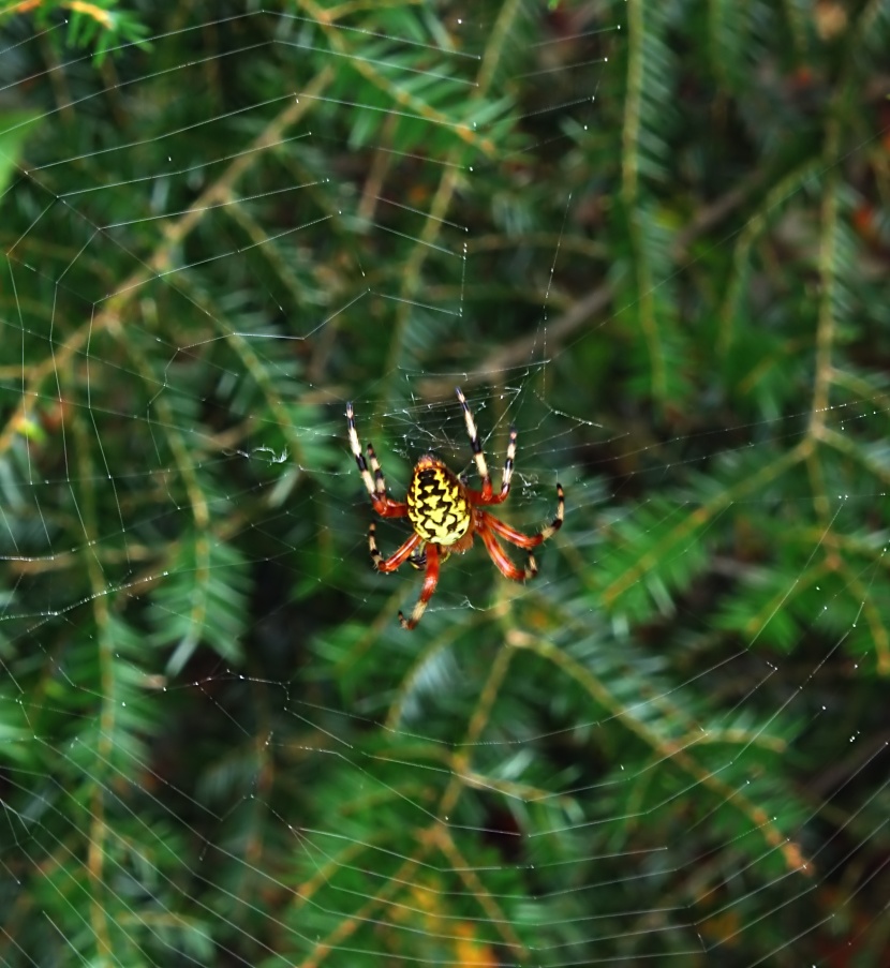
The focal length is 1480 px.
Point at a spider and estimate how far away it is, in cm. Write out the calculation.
Position in the image: (447, 514)
Edge pixels: (361, 477), (535, 546)
Size in pixels = sqrt((535 - 361)^2 + (546 - 477)^2) = 187 px
Physical size: about 2.9 cm
Depth = focal length * physical size / size in pixels = 1480 * 2.9 / 187 = 23.0 cm
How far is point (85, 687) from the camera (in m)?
0.187
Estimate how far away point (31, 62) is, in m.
0.188
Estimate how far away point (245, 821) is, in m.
0.209
